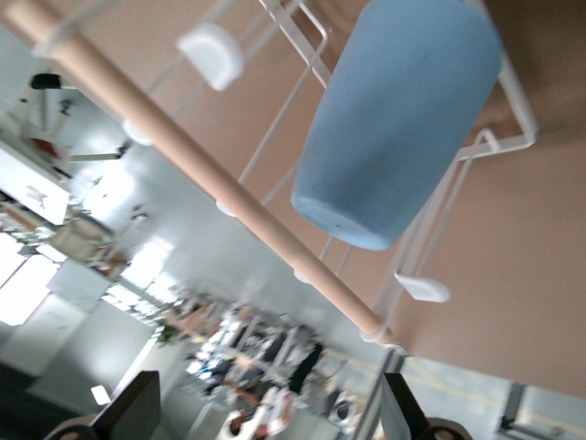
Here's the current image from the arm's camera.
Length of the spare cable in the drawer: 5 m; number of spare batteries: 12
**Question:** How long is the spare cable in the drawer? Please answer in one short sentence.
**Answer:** The spare cable in the drawer is 5 m long.

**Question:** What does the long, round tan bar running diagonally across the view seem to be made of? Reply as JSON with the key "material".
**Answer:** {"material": "wood"}

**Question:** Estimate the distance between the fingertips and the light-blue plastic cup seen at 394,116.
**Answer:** Approximately 12.6 centimeters.

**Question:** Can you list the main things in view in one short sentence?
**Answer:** I can see a blue cup on a white wire rack, a tan rod, two dark gripper fingers and a blurry, cluttered room behind.

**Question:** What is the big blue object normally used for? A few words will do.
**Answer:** Holding drinks

